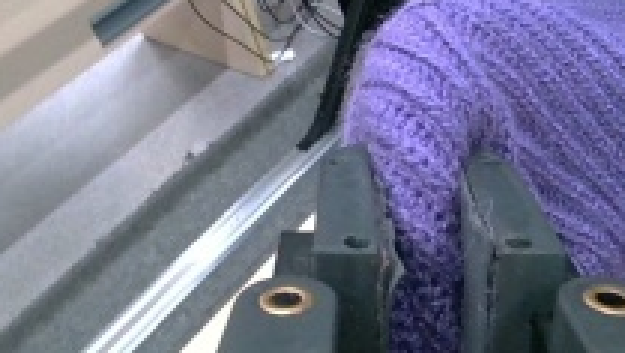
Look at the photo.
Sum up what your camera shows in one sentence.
A dark two-jawed gripper has a fold of purple knitted fabric between its jaws, with a grey floor, a metal strip and some cables in the background.

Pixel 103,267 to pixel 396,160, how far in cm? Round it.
Around 141 cm.

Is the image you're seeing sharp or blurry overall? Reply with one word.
Blurry

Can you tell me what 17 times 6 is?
It's 102.

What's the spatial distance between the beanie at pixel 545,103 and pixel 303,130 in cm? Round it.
Estimated: 146 cm.

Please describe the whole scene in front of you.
My dark gripper jaws are closed around part of a purple ribbed knit item that fills much of the right side of the view. To the left there is a grey floor area crossed by a shiny metal strip. Some cables and a light wooden panel can be seen near the top.

